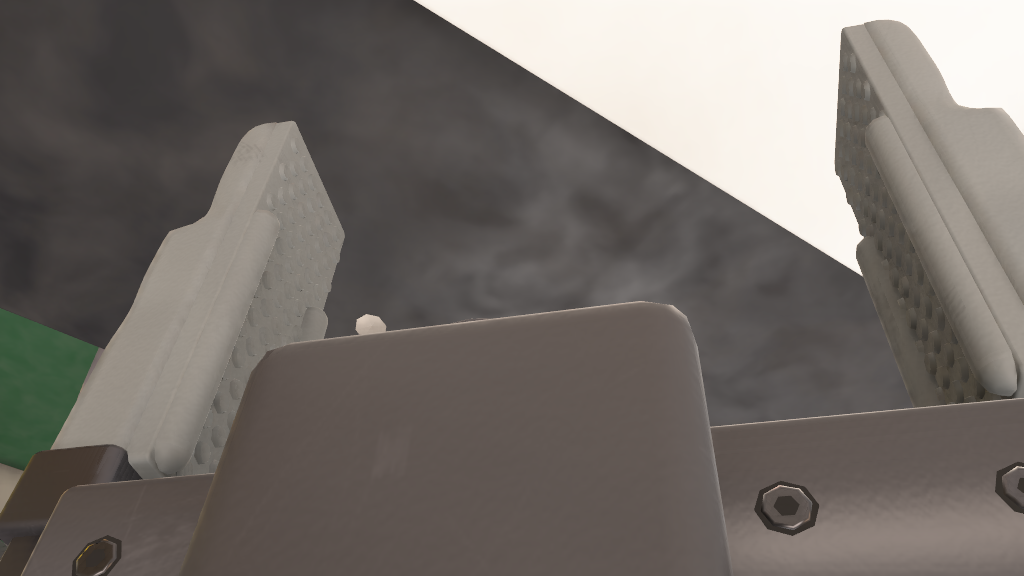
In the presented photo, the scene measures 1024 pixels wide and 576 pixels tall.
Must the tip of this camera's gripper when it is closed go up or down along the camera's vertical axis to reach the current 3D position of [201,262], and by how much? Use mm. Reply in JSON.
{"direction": "down", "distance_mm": 23}

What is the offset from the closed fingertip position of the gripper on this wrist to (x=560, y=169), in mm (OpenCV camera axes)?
(5, -11, 113)

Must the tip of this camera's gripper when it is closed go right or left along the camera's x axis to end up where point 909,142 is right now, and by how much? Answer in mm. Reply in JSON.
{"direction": "right", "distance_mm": 43}

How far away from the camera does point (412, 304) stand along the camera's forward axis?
0.312 meters

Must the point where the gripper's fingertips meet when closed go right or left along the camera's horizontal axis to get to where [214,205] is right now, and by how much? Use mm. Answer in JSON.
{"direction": "left", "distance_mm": 59}

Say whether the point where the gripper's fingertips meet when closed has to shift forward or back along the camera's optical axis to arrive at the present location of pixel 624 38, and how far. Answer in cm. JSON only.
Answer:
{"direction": "forward", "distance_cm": 6.5}

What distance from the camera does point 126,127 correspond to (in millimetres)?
265

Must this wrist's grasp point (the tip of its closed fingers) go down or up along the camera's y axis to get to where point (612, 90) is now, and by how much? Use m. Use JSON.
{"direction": "up", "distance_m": 0.027}

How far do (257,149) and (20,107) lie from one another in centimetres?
16.0

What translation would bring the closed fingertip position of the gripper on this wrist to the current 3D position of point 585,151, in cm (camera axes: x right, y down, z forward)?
(1.3, -1.6, 10.8)

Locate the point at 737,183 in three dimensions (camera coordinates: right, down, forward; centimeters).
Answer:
(6.6, -3.1, 25.0)

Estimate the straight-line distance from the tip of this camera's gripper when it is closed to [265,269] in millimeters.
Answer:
58

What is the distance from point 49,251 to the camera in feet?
0.992

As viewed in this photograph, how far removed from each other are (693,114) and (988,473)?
0.181m

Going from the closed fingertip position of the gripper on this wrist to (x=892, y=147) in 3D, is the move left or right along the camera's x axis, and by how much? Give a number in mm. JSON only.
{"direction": "right", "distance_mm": 41}

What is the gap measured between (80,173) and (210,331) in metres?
0.196

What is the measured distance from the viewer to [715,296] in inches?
11.91

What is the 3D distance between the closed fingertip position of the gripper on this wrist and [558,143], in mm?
108

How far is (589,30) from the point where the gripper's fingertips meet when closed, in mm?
76

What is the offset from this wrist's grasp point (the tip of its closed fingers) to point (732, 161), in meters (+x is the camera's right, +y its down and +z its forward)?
(0.054, -0.010, 0.089)
